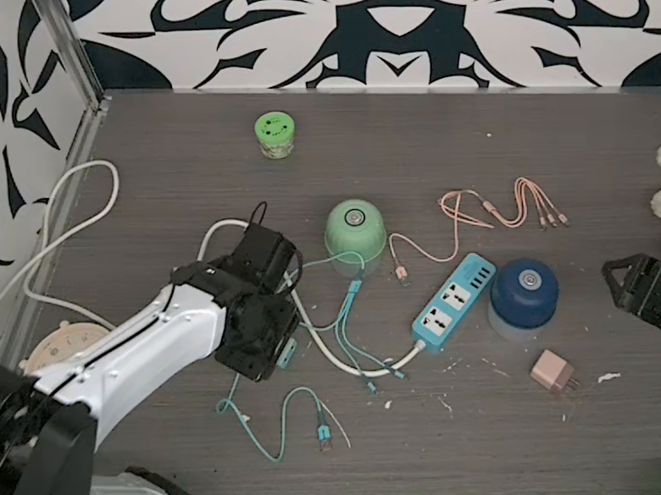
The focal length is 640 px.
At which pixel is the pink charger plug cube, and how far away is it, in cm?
(552, 371), 86.5 cm
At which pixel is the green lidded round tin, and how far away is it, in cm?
(275, 132), 109.9 cm
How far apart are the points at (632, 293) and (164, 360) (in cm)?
48.2
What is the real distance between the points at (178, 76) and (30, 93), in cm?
26.7
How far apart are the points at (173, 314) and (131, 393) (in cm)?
8.5
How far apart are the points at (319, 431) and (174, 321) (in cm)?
36.0
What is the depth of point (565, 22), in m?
1.156
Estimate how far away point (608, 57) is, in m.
1.217
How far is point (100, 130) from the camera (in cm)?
120.5
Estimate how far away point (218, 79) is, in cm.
124.5
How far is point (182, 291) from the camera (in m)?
0.610
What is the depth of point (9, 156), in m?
0.995
